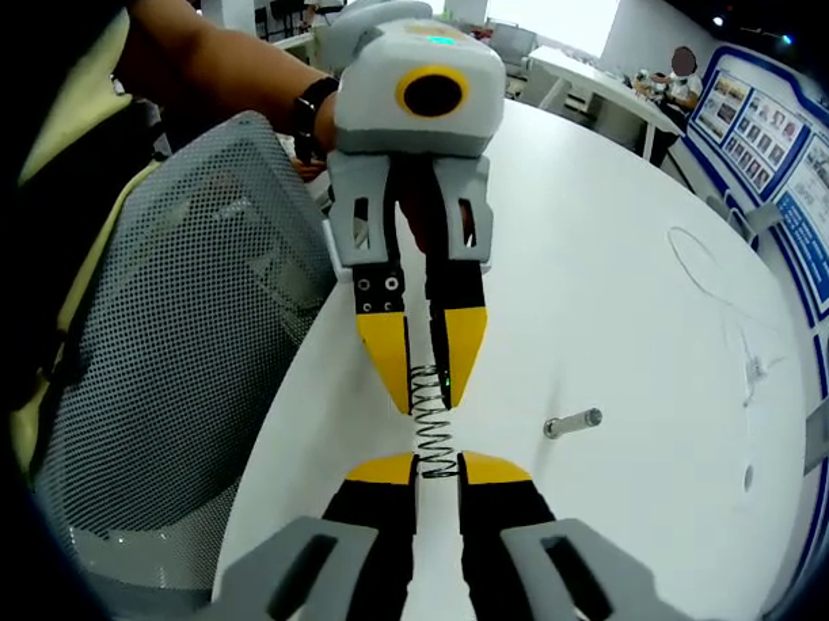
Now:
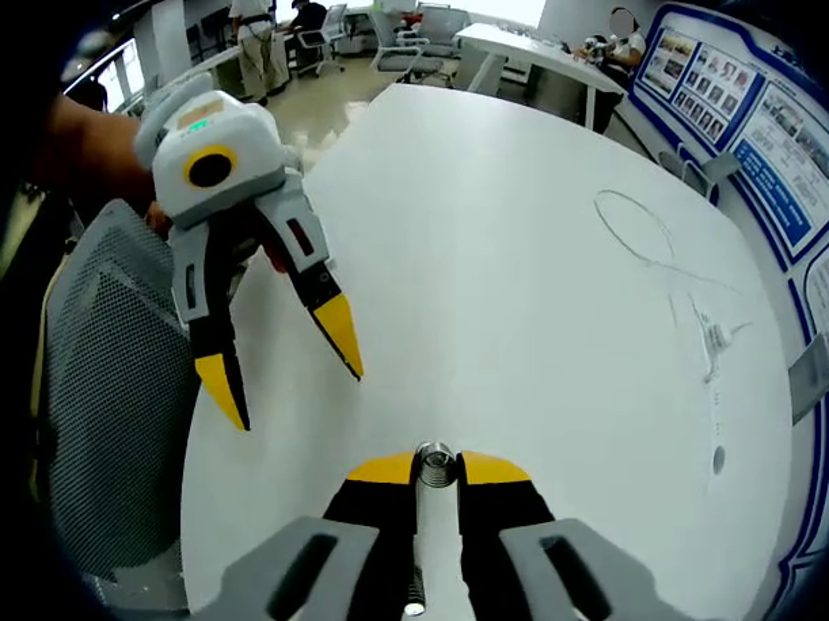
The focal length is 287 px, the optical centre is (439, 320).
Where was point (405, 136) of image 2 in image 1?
[513, 146]
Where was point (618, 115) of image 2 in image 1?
[670, 156]
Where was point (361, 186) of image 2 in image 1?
hidden
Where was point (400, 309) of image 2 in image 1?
[532, 297]
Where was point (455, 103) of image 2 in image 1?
[549, 125]
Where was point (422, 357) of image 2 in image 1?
[551, 341]
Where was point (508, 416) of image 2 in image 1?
[614, 404]
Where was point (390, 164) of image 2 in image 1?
[505, 169]
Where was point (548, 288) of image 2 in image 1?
[641, 302]
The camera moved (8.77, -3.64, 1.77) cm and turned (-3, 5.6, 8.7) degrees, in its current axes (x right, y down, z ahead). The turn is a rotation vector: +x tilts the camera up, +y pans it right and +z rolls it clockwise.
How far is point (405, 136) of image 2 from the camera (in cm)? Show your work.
Same point in image 1: (513, 146)
Lens distortion: too large to triangulate
Depth ≈ 36.5 cm
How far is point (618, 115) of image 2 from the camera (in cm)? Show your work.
Same point in image 1: (670, 156)
Lens distortion: too large to triangulate
Depth ≈ 269.6 cm
